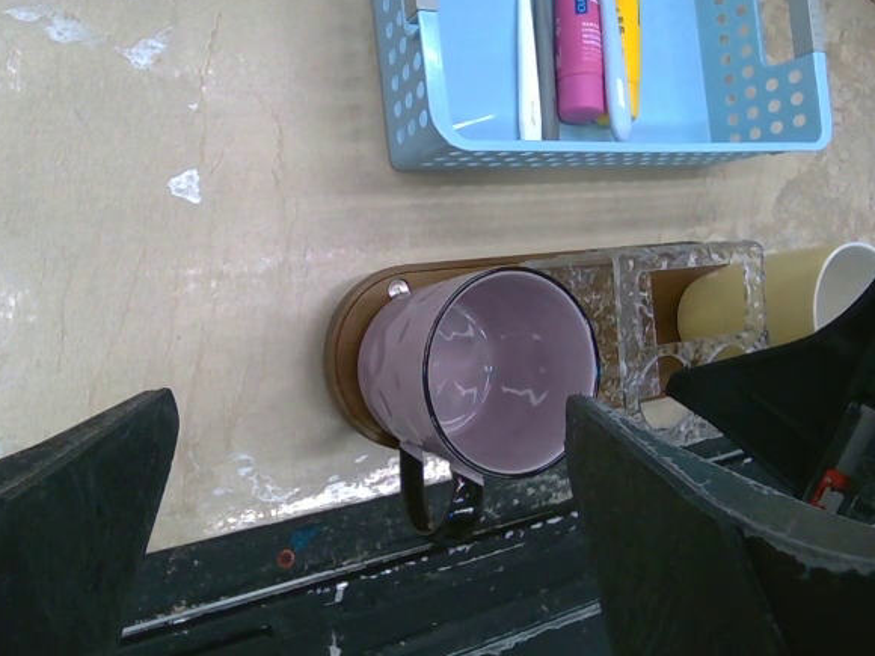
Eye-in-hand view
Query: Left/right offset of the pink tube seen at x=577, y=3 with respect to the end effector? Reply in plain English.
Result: Best guess: 4.7in right.
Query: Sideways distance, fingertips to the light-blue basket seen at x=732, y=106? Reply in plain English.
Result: Something like 9.8in right.
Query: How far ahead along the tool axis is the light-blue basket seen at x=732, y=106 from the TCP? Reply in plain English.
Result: Roughly 13.2in.
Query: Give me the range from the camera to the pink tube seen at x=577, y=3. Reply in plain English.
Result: Roughly 16.1in.
